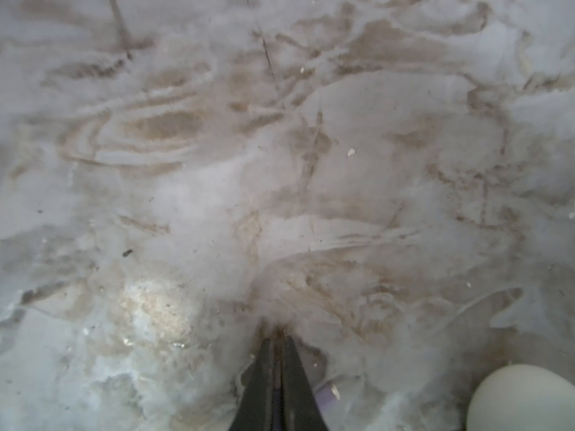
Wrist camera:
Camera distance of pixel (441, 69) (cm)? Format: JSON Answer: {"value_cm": 10.5}
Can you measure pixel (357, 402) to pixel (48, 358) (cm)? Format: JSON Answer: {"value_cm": 12.3}
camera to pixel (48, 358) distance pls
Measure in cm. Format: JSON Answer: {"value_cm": 8.7}
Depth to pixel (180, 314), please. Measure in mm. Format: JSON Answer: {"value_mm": 93}
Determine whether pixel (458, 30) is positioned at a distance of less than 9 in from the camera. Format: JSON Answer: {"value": true}
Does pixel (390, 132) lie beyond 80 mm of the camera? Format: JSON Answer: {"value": true}
